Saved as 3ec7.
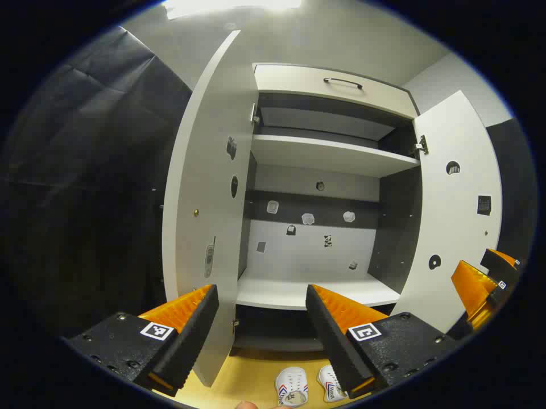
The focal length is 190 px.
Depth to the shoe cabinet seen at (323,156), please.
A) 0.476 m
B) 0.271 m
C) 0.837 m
A)
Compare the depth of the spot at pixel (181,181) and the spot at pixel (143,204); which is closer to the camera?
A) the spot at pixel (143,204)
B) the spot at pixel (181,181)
B)
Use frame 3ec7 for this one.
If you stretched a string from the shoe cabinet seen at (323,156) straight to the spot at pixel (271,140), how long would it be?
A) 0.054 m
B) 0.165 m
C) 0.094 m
B)
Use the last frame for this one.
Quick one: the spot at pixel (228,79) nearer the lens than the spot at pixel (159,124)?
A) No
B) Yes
B)
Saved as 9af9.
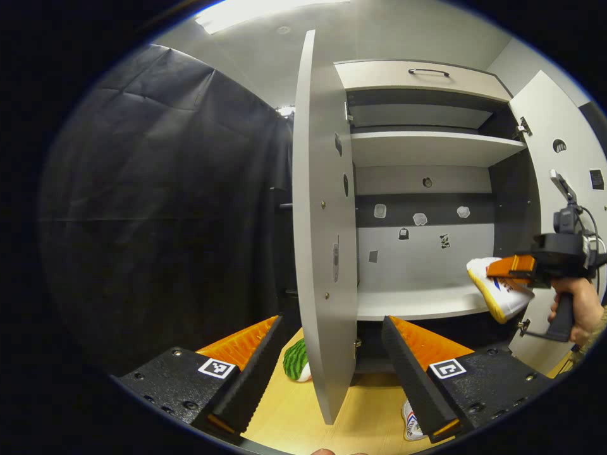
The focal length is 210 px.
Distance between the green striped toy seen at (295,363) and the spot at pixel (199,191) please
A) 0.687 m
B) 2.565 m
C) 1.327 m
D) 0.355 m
A)
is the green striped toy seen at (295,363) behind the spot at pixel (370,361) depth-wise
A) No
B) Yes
B)
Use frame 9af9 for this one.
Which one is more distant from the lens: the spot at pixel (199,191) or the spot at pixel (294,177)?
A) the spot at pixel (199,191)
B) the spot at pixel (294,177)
A)
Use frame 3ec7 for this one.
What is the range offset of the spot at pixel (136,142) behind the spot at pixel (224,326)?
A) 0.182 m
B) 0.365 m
A)
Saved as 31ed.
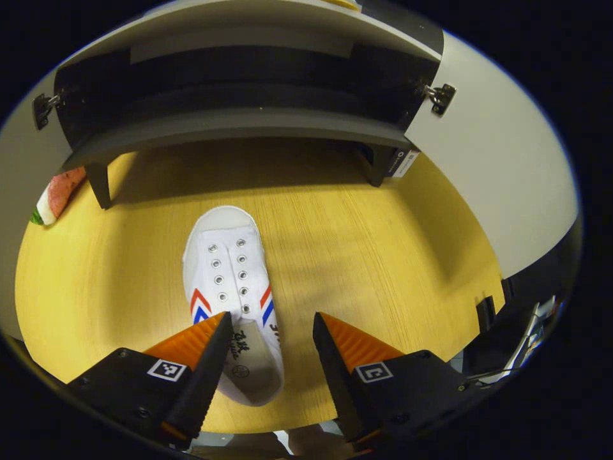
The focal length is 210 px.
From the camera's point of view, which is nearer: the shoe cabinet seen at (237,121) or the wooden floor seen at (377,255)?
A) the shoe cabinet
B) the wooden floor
A)
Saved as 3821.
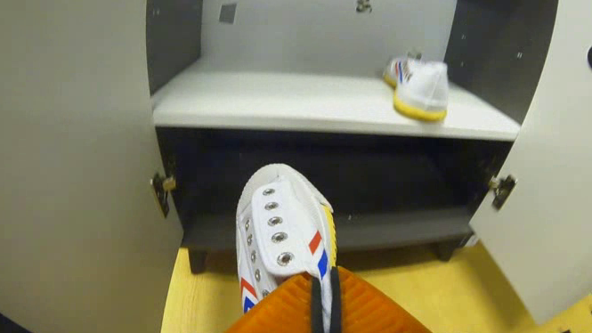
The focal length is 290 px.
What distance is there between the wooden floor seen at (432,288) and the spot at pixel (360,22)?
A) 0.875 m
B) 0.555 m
B)
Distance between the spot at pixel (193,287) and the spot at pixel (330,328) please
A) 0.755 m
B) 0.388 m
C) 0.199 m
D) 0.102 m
B)
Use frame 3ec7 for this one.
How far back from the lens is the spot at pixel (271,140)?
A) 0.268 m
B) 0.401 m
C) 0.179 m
B)
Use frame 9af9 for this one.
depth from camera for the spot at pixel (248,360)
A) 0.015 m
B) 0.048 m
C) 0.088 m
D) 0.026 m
C)
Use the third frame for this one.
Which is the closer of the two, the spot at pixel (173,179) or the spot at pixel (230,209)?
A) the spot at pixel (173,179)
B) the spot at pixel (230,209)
B)
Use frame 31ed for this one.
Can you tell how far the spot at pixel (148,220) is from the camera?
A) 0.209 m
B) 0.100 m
A)
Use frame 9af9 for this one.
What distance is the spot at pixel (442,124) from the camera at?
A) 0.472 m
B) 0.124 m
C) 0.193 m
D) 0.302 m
A)
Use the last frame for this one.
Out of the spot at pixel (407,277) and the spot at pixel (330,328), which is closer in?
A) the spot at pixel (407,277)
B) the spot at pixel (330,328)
B)
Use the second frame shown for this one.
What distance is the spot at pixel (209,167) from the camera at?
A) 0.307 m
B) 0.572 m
B)
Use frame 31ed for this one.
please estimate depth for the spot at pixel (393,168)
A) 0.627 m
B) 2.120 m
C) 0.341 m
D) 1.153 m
C)
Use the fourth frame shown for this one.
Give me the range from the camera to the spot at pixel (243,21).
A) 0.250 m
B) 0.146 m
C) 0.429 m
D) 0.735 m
C)
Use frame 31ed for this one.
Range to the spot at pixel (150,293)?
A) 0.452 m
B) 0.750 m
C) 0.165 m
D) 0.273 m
C)
